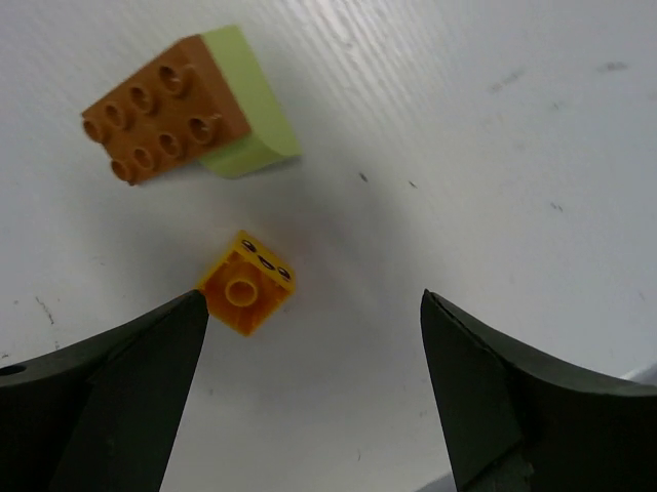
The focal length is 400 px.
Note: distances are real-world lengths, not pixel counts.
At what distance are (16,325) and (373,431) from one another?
195 millimetres

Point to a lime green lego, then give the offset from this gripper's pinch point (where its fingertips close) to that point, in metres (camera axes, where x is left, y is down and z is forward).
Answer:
(246,113), offset (0.020, -0.061, -0.021)

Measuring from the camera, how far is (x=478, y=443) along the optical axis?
9.1cm

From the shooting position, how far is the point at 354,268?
190 mm

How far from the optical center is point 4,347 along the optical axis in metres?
0.196

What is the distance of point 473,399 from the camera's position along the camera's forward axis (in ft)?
0.308

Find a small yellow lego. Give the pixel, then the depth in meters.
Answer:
(246, 282), 0.165 meters

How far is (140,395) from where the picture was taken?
0.320 feet

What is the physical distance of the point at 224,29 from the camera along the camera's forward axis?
0.129m

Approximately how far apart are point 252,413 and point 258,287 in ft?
0.316

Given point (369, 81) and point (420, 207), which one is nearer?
point (369, 81)

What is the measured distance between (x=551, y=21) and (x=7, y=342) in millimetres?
280

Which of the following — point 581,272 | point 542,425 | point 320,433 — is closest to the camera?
point 542,425

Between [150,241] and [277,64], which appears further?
[150,241]

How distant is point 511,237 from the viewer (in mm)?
189

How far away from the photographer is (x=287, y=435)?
23.4 cm

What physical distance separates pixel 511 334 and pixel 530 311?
16 mm

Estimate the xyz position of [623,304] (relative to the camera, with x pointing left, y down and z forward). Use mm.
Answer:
(-156, 28, 210)

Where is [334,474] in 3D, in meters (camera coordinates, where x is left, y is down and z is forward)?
(-0.003, 0.139, 0.250)

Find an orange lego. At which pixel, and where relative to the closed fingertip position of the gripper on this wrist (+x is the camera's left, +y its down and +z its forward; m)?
(164, 108), offset (0.046, -0.063, -0.022)
